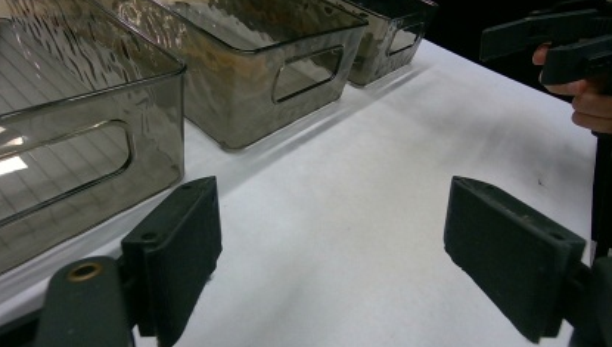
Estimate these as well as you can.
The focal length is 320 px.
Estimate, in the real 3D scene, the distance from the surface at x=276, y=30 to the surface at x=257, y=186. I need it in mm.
around 209mm
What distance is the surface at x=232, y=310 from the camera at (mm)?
around 151mm
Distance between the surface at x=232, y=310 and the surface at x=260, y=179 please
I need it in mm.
around 91mm
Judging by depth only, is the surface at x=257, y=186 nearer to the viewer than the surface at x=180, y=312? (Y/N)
N
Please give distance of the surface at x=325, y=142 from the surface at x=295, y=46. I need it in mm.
around 84mm
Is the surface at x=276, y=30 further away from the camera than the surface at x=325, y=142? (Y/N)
Y
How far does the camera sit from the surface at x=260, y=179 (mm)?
around 218mm
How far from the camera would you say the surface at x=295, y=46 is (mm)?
around 210mm
